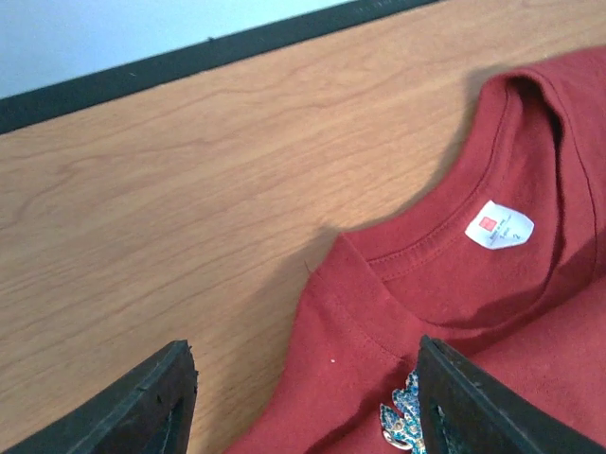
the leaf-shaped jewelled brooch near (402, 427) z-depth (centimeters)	14.3
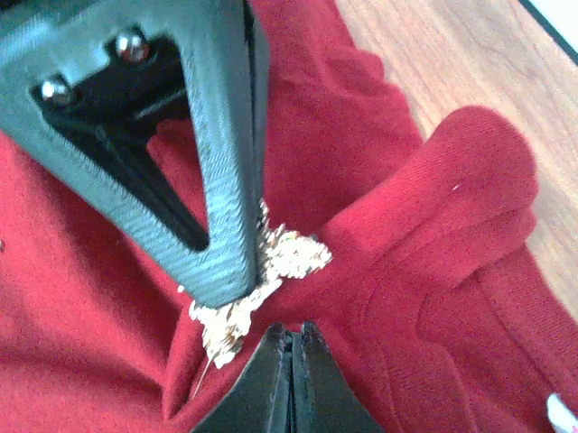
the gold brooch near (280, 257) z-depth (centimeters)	9.0
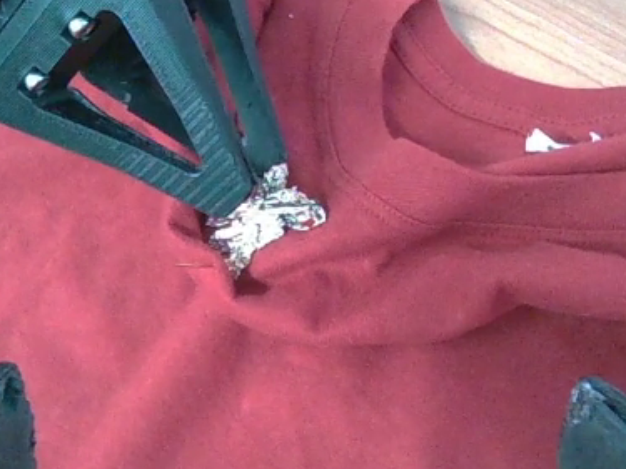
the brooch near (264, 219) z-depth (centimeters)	20.4
